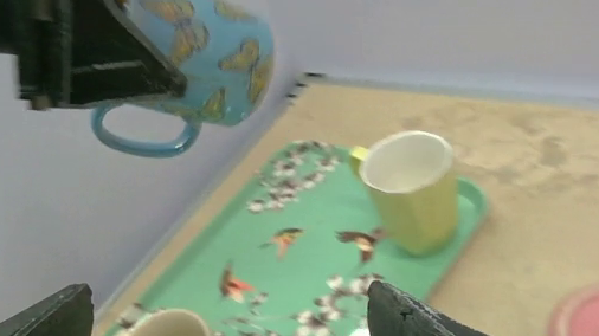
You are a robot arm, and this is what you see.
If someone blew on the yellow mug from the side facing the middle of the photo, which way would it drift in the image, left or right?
Right

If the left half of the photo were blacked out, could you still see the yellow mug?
Yes

